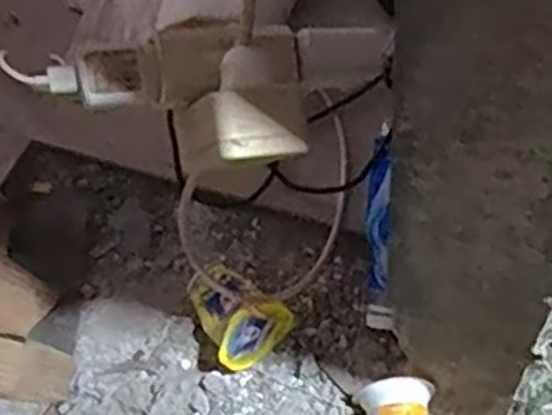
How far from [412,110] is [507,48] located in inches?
2.49

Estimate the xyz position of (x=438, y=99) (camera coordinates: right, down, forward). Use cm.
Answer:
(8.1, -5.3, 41.2)

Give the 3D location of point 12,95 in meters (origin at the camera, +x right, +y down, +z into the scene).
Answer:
(-0.281, -0.118, 0.915)

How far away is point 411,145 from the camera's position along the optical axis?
44.8 cm

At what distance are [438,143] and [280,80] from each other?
0.354 ft

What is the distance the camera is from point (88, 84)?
506 millimetres

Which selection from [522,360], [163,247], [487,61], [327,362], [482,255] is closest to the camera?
[487,61]

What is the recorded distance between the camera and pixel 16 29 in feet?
3.137

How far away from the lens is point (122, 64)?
50.8cm

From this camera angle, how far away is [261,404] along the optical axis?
0.728 meters

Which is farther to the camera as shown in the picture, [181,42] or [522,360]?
[522,360]

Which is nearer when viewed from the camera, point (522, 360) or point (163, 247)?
point (522, 360)

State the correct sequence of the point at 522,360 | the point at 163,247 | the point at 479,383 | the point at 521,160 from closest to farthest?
the point at 521,160, the point at 522,360, the point at 479,383, the point at 163,247

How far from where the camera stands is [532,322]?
547 millimetres

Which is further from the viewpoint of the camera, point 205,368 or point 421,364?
point 205,368

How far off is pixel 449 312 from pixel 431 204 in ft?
0.436

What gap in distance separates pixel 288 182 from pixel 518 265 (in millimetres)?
335

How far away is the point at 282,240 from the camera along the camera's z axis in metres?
0.804

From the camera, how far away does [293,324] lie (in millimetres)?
755

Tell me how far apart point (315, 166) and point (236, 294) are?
0.507 feet

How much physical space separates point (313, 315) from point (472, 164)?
35.2cm

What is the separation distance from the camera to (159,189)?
2.784 ft

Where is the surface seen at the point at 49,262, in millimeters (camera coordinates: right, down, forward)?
(-226, 56, 838)
